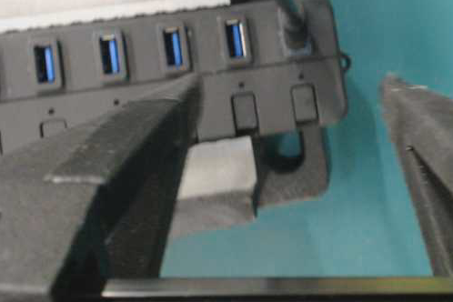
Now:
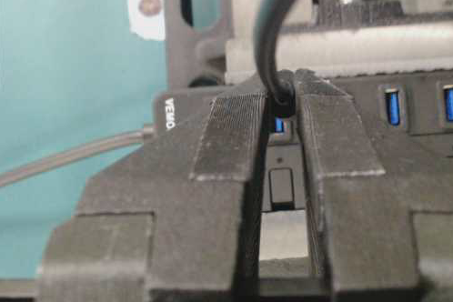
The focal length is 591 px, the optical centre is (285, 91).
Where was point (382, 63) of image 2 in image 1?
[99, 9]
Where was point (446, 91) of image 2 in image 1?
[167, 35]
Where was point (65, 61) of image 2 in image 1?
out of view
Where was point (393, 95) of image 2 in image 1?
[111, 42]
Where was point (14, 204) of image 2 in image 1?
out of view
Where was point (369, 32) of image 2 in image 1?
out of view
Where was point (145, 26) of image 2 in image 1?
out of view
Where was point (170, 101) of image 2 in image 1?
out of view
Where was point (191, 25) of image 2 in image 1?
out of view
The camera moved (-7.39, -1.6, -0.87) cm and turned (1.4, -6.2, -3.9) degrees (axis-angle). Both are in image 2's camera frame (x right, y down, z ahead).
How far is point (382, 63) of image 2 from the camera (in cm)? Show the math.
In image 1: (99, 9)
Lens distortion: small
Corrected for the turn = (99, 9) rotated by (-1.4, 6.2, 3.9) degrees = (173, 16)
Shift in x = 173 - 382 = -209 px
Pixels from centre = 173 - 285 = -112 px
Depth = (focal length × move right - pixels from centre × move ahead) / shift = (591 × (-7.39) - (-112) × (-0.87)) / (-209) = (-4367.49 - 97.44) / (-209) = -4464.93 / (-209) = 21.4 cm
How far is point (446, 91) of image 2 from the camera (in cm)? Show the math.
In image 1: (167, 35)
Lens distortion: small
Corrected for the turn = (167, 35) rotated by (-1.4, 6.2, 3.9) degrees = (236, 45)
Shift in x = 236 - 446 = -210 px
Pixels from centre = 236 - 285 = -49 px
Depth = (focal length × move right - pixels from centre × move ahead) / shift = (591 × (-7.39) - (-49) × (-0.87)) / (-210) = (-4367.49 - 42.63) / (-210) = -4410.12 / (-210) = 21.0 cm
